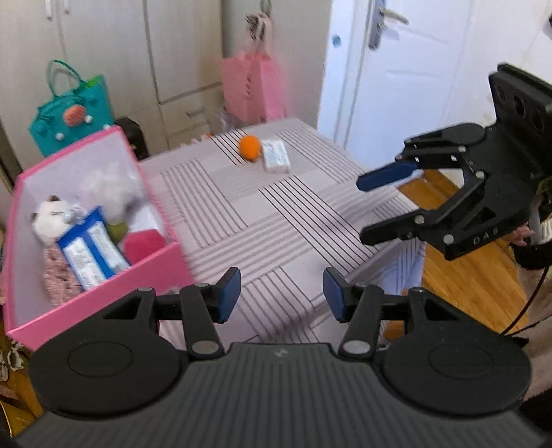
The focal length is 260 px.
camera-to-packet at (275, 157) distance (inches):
17.7
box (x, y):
(166, 265)
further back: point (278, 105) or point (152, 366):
point (278, 105)
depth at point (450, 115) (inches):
46.3
